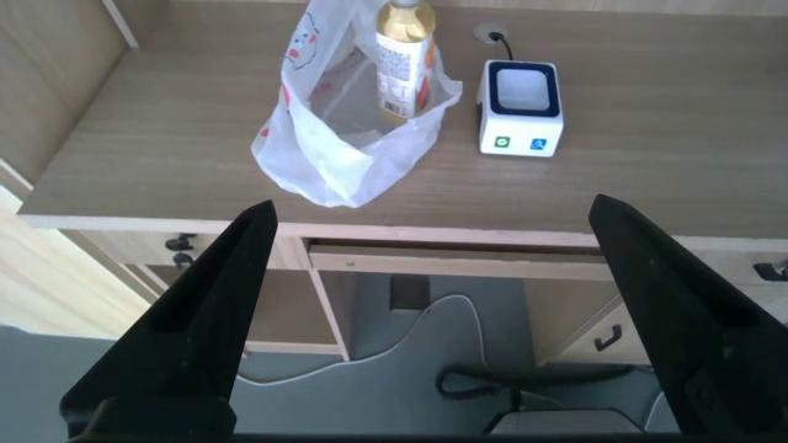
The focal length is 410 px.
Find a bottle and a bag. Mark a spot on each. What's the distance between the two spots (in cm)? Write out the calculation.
Bottle: pixel (409, 32), depth ≈ 44.4 cm
Bag: pixel (335, 154), depth ≈ 41.1 cm
Gap across the image ≈ 16.0 cm
Depth gap = 44.4 − 41.1 = 3.3 cm
Straight-line distance = √(gap across the image² + depth gap²) = √(16.0² + 3.3²) = 16.3 cm
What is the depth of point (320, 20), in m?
0.473
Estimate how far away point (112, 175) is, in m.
0.504
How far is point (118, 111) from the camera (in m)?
0.567
